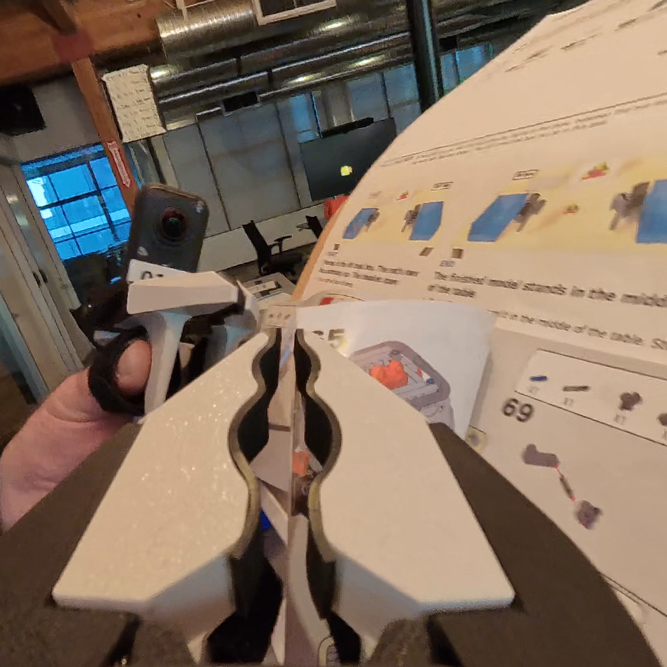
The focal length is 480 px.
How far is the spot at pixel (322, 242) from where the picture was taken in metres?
0.397
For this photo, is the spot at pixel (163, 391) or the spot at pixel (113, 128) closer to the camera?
spot at pixel (163, 391)
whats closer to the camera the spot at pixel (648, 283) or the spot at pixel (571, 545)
spot at pixel (571, 545)
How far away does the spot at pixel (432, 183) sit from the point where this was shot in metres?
0.307
